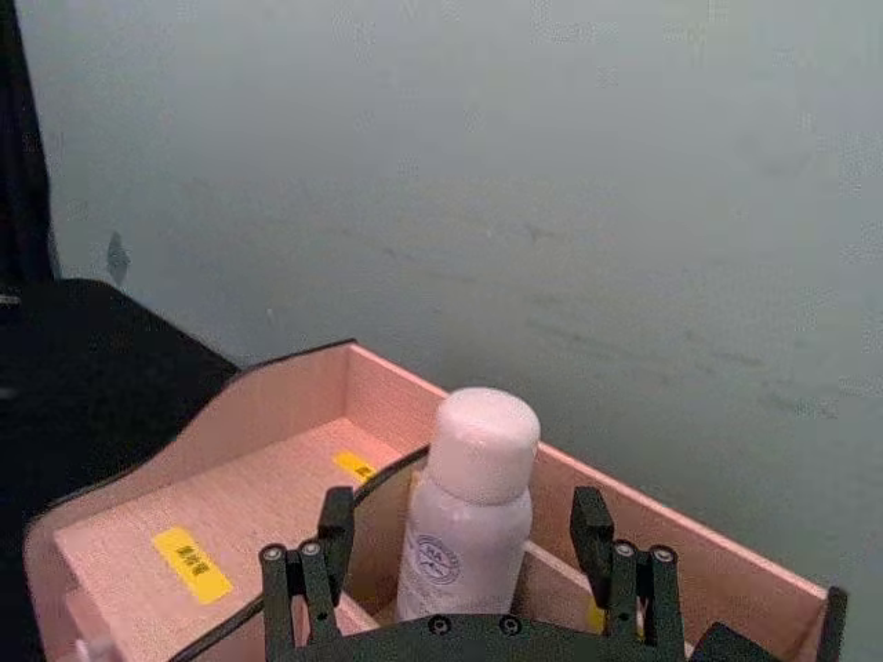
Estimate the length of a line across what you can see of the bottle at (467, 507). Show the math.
Actual span ≈ 4.2 cm
Edge pixels: (412, 500), (531, 515)
Span in pixels = √((531 - 412)² + (515 - 500)²) = 120 px
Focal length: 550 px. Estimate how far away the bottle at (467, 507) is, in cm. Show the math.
Depth = focal length · actual span / span in pixels = 550 · 4.2 / 120 = 19.2 cm
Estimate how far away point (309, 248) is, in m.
0.486
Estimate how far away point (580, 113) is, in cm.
30.7
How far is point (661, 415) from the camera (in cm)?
32.0
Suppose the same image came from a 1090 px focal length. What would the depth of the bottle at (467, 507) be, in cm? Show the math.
Depth = focal length · actual span / span in pixels = 1090 · 4.2 / 120 = 38.1 cm
